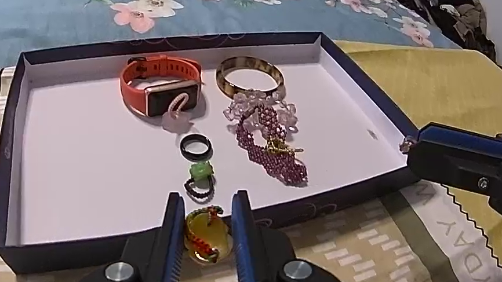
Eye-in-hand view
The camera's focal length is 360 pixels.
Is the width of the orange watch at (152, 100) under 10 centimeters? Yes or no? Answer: Yes
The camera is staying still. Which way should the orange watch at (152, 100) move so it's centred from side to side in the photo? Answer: Right
